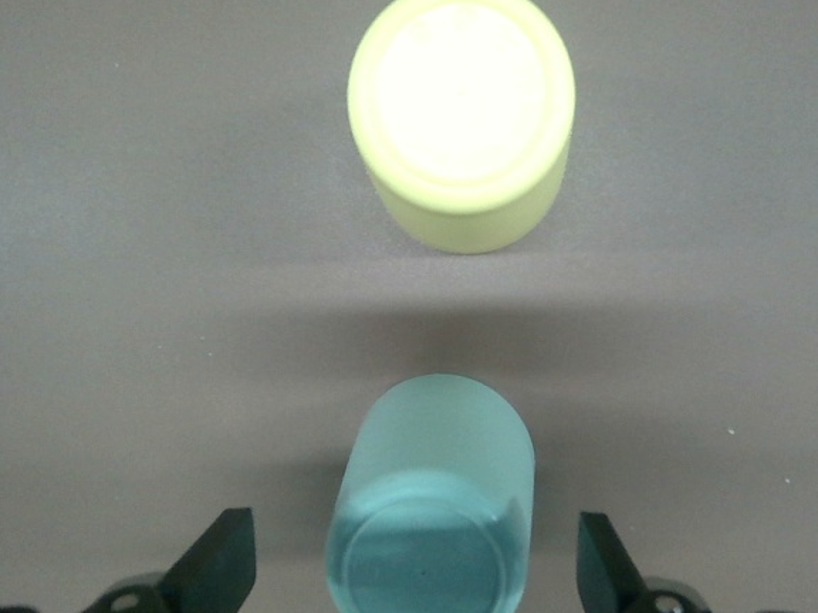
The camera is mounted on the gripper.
How far must the end effector travel sideways and vertically to aim directly at the yellow cup in cm? Leave out the unit. Use signs: + is right and up.
+1.2, +12.1
